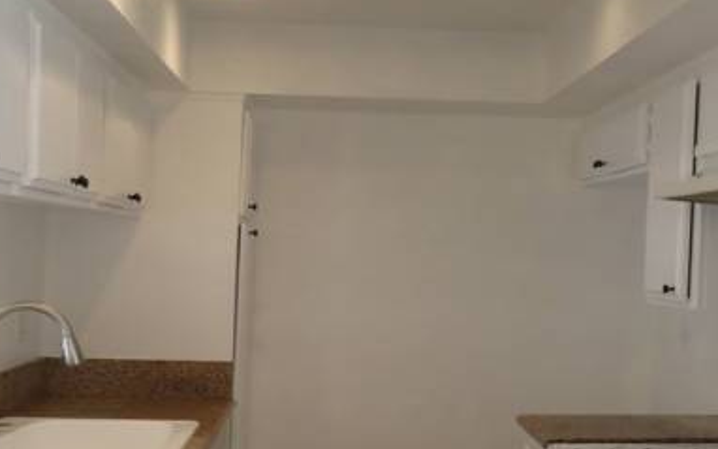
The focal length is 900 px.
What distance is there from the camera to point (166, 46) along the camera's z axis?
3226mm

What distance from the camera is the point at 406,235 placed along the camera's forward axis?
4.17 metres

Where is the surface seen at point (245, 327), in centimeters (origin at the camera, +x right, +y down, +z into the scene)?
(-48, 45, 386)

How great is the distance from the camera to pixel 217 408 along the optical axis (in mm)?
3284

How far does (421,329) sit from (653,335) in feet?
3.56

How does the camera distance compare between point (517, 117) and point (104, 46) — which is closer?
point (104, 46)

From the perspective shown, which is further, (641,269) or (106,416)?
(641,269)

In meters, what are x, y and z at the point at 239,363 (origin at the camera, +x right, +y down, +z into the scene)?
(-0.50, 0.59, 3.78)

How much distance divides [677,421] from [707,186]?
1259 mm

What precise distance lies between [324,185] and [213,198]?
705mm

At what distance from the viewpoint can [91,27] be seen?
9.05ft

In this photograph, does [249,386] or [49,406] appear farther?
[249,386]

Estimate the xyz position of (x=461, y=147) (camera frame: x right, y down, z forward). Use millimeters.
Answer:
(483, -358, 4189)

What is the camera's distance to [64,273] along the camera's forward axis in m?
3.57

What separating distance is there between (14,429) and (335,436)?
1702 millimetres

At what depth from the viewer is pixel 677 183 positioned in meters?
2.80

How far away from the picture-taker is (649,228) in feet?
10.3

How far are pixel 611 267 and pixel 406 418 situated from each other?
1203 millimetres

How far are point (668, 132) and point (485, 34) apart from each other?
1.11m

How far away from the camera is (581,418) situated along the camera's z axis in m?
3.27

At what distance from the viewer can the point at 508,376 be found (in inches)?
163
